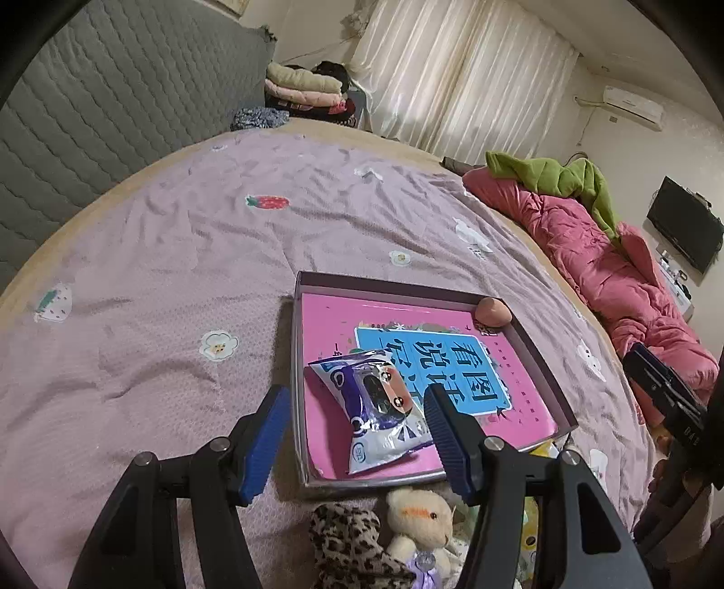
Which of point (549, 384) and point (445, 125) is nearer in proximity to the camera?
point (549, 384)

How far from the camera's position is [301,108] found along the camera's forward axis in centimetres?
131.2

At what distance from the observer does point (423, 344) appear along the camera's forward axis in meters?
0.31

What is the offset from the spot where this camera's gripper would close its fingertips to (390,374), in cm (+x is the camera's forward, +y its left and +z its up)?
(8.7, -2.5, -1.1)

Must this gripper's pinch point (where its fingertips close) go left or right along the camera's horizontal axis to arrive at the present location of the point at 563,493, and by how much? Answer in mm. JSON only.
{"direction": "right", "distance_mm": 55}

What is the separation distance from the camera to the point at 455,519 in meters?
0.17

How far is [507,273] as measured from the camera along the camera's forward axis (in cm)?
50.7

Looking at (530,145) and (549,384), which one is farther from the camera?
(530,145)

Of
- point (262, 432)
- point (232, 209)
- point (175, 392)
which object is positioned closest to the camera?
point (262, 432)

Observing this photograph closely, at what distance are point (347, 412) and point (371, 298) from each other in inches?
6.85

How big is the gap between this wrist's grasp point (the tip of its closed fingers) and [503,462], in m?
0.08

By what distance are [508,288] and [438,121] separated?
254.8 centimetres

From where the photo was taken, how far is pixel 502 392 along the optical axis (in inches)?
11.05

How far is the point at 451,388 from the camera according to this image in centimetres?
26.7

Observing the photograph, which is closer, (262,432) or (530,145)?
(262,432)

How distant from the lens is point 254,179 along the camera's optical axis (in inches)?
18.66

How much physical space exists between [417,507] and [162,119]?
88.9 centimetres

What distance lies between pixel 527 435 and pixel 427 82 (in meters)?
2.83

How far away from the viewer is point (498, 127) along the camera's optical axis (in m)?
2.12

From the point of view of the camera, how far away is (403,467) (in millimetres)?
194

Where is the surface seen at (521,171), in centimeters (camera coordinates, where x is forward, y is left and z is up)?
(81.1, -61.4, 54.7)

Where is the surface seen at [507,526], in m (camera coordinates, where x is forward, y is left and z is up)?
(0.043, -0.034, -0.048)

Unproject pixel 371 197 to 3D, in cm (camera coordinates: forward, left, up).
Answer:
(55.0, -2.7, 25.2)

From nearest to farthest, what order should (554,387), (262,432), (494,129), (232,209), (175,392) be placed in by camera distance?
(262,432) → (175,392) → (554,387) → (232,209) → (494,129)

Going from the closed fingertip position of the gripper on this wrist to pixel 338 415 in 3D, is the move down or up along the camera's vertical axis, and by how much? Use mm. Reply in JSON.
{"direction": "down", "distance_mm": 44}

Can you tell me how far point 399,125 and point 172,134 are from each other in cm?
232.3

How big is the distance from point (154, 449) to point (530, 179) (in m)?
1.21
